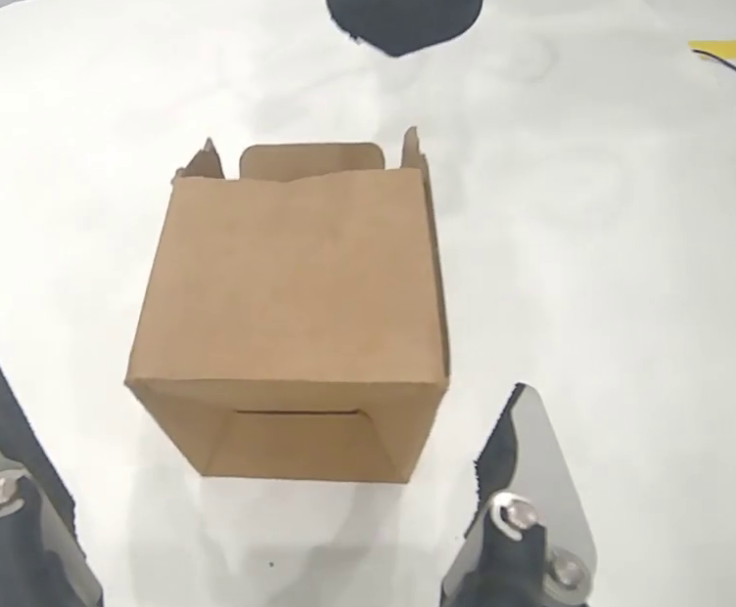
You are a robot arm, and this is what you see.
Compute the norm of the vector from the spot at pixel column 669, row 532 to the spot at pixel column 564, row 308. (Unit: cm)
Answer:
9.9 cm
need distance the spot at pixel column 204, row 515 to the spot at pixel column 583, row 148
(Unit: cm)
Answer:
28.7 cm
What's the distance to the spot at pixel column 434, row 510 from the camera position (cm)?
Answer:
17.0 cm
